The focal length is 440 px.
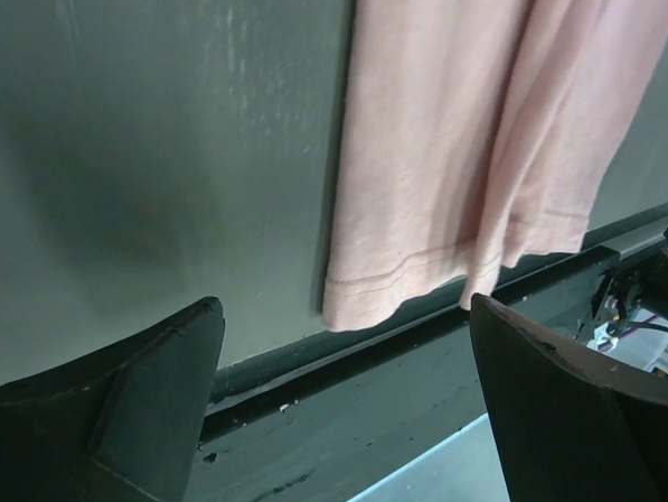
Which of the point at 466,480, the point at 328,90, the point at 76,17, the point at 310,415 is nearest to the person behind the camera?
the point at 76,17

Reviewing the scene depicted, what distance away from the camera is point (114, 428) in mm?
81

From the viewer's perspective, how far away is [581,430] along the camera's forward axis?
2.98 inches

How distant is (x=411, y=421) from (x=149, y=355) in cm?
24.6

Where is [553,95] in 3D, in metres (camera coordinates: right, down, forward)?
(0.095, -0.067, 0.186)

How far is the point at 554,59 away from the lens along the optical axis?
0.597ft

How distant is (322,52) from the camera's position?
0.144m

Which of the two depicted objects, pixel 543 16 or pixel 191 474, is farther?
pixel 191 474

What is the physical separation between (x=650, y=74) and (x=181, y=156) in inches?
10.90

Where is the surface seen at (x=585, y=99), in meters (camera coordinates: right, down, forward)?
(0.140, -0.084, 0.238)

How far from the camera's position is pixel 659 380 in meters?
0.076

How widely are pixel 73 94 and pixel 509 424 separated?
0.455ft

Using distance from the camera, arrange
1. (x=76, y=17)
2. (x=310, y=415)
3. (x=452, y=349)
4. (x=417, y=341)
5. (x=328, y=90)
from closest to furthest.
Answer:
(x=76, y=17)
(x=328, y=90)
(x=310, y=415)
(x=417, y=341)
(x=452, y=349)

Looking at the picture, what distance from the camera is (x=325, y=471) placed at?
10.42 inches

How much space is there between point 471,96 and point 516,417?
134 millimetres

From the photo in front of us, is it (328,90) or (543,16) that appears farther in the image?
(543,16)

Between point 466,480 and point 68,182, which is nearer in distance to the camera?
point 68,182

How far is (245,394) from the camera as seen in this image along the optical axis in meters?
0.219

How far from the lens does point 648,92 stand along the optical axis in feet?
0.943

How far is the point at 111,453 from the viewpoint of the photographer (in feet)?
0.261

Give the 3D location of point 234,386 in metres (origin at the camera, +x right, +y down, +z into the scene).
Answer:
(-0.049, 0.066, 0.216)
